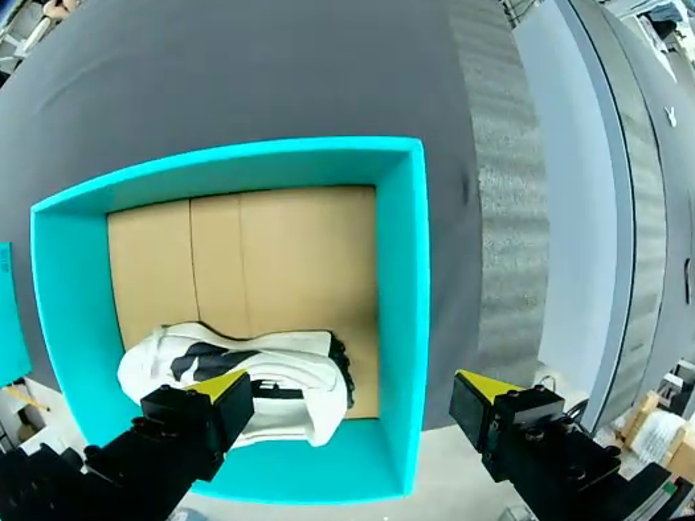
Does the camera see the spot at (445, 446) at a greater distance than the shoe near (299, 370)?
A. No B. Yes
B
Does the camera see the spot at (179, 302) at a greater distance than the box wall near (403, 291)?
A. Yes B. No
A
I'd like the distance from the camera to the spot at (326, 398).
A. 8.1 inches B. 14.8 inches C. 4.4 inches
A
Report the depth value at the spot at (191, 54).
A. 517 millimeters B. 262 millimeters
B
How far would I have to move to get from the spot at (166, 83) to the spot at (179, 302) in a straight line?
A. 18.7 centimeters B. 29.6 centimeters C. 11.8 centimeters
B
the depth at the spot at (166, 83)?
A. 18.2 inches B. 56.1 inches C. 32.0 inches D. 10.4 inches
D
